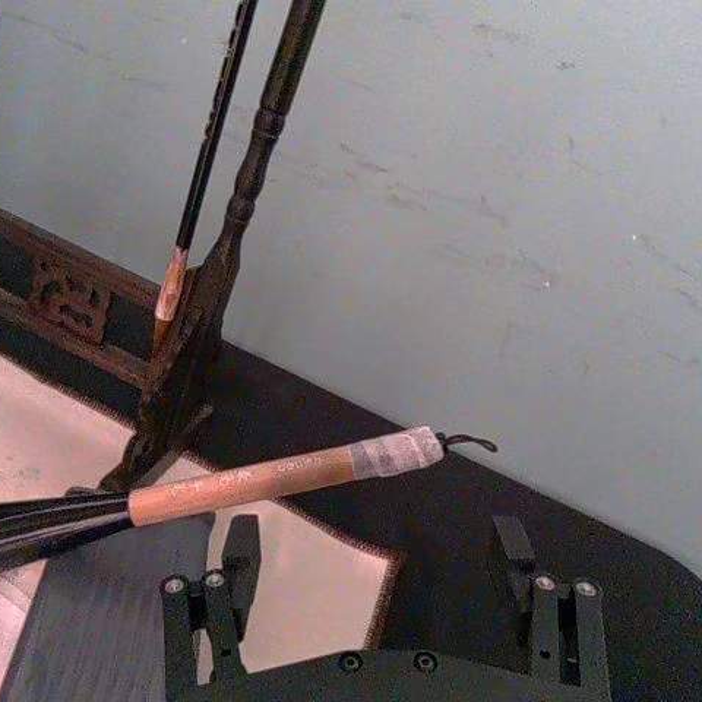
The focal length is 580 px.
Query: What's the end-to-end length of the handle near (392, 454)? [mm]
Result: ~114 mm
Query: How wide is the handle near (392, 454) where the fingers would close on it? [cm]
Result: ~1.3 cm
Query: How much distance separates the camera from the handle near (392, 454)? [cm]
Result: ~20.5 cm
